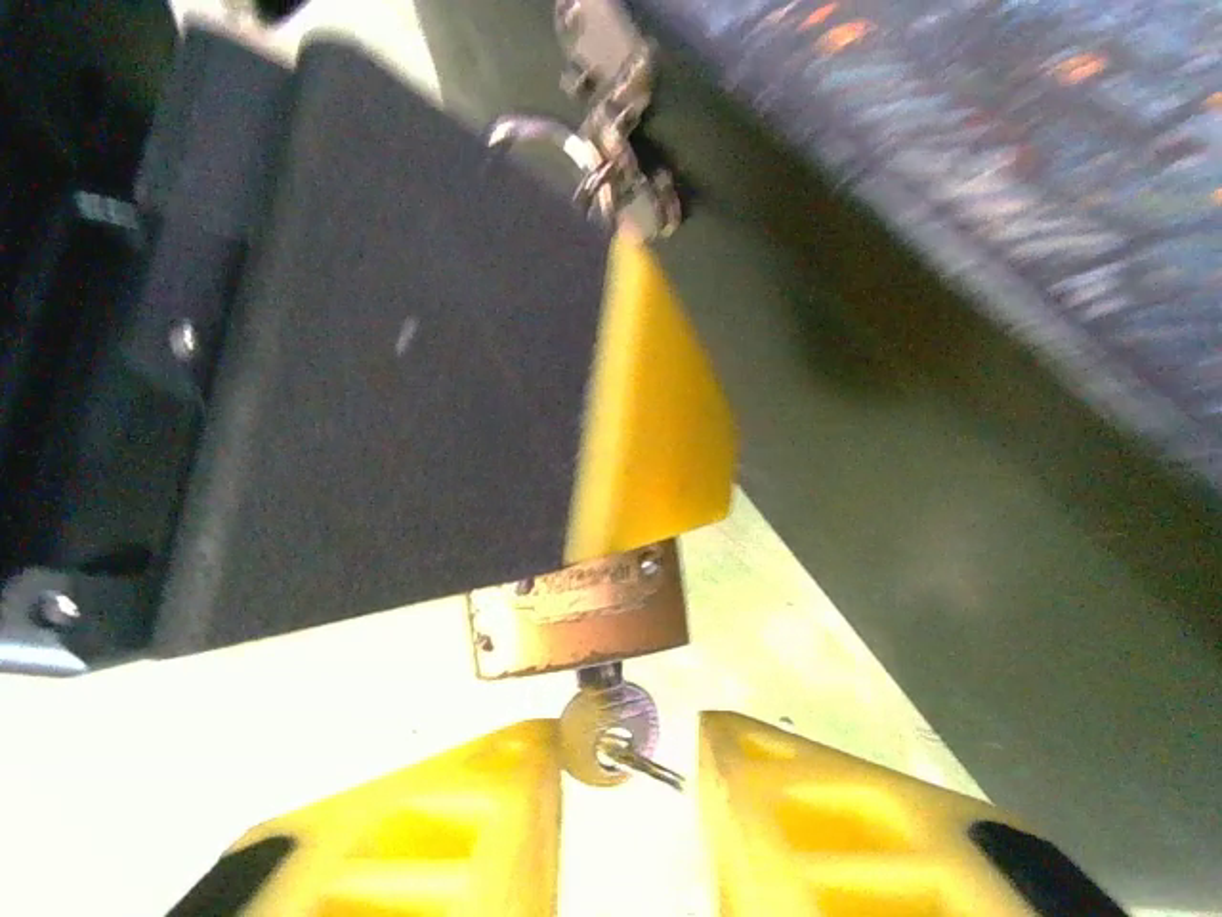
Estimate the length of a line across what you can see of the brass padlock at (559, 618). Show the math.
Real size ≈ 2.8 cm
Edges: (470, 639), (683, 591)
Size in pixels = √((683 - 470)² + (639 - 591)²) = 218 px
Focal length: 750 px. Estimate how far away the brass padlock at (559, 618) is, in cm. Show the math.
Depth = focal length × real size / size in pixels = 750 × 2.8 / 218 = 9.6 cm
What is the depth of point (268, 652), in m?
0.16
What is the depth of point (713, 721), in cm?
8.6
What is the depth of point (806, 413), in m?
0.12
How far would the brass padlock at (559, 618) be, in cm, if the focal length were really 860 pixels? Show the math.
Depth = focal length × real size / size in pixels = 860 × 2.8 / 218 = 11.0 cm
